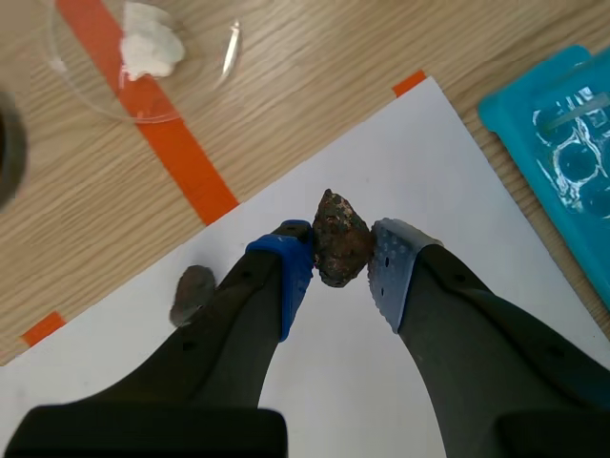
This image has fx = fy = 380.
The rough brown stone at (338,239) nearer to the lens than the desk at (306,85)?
Yep.
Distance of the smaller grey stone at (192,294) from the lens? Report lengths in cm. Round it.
16 centimeters.
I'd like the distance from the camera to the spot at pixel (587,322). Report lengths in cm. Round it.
19 centimeters.
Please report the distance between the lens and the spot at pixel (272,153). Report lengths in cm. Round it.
19 centimeters.
